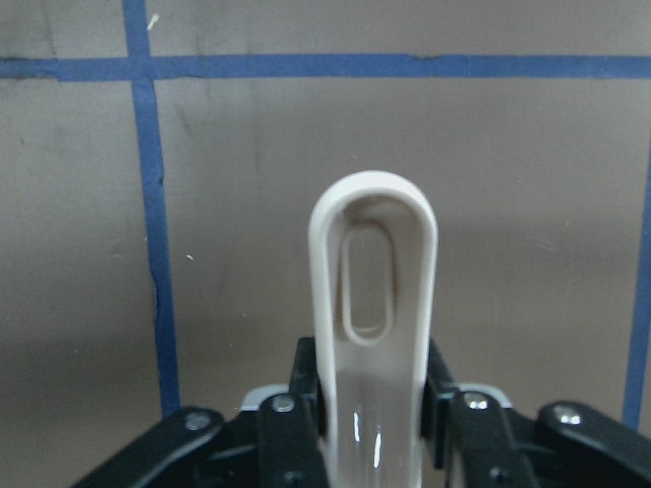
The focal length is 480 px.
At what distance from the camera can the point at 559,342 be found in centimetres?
24.0

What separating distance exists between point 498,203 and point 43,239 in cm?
21.8

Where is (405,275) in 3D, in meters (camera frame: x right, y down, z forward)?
(0.026, 0.012, 0.172)

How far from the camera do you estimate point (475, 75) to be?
216 millimetres

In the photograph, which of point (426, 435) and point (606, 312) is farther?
point (606, 312)

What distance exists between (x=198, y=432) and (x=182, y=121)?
0.518 feet

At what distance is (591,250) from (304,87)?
6.22 inches

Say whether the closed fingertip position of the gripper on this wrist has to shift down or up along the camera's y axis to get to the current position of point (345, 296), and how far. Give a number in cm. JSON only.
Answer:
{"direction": "up", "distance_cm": 2.0}

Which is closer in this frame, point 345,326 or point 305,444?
point 305,444

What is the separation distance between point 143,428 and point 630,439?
22.5 cm

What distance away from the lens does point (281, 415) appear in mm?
104

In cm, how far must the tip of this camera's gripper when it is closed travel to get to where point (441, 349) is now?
9.2

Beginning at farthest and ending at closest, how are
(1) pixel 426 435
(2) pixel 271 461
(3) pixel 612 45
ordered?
(3) pixel 612 45
(1) pixel 426 435
(2) pixel 271 461

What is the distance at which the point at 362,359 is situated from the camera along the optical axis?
0.156 m

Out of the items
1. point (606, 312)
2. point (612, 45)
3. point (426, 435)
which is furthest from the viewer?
point (606, 312)

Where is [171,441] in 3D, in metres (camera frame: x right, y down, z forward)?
(-0.032, 0.040, 0.095)

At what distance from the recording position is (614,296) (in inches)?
9.28

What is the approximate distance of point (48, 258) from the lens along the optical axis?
22.8 cm

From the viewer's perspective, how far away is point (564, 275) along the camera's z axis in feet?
0.765

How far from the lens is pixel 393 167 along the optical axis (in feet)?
0.730

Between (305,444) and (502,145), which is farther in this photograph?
(502,145)

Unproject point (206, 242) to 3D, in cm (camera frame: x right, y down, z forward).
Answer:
(-6.1, 0.0, 22.7)

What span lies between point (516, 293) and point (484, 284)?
17mm

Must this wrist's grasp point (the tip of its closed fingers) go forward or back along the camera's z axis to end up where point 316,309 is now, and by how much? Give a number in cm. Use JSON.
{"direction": "back", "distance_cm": 2.5}

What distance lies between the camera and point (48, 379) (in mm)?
239

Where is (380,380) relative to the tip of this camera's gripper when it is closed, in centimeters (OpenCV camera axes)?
(0.4, 0.6, -0.5)

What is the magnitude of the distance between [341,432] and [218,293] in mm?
102
